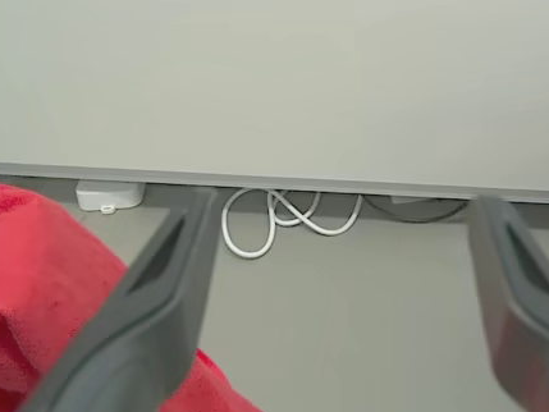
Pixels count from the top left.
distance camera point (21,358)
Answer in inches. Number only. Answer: 6.4
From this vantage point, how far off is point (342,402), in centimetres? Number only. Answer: 66.7
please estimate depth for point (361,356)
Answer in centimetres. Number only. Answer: 71.0
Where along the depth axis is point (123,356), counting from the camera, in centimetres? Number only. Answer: 7.8
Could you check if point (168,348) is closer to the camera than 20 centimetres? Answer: yes
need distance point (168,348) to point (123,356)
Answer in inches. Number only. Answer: 0.3
